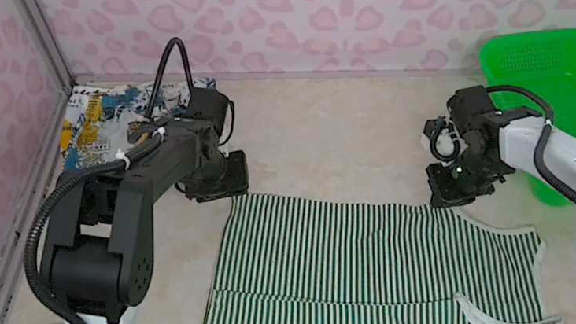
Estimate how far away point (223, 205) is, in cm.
103.4
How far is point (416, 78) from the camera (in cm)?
123.2
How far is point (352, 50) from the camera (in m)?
1.23
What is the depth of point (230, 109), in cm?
90.2
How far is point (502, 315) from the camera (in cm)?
90.1
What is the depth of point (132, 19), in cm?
115.4
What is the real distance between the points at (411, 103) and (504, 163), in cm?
43.6
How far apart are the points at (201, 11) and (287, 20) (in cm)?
16.9
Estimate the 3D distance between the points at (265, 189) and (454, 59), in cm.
49.9
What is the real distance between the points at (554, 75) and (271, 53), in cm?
58.5
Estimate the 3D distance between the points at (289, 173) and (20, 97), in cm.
53.4
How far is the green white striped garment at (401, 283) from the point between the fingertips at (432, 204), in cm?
15.3
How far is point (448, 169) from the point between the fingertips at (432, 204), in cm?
11.1
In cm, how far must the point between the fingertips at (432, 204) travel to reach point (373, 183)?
11.3
